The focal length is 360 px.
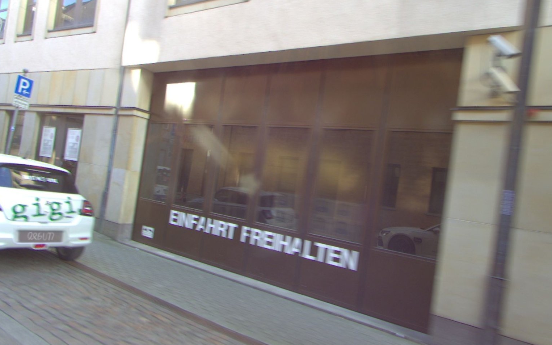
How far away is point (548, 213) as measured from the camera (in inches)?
162

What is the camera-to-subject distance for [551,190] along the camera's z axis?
4113 mm

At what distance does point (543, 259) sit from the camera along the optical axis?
4.06 m

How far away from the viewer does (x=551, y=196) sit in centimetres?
409
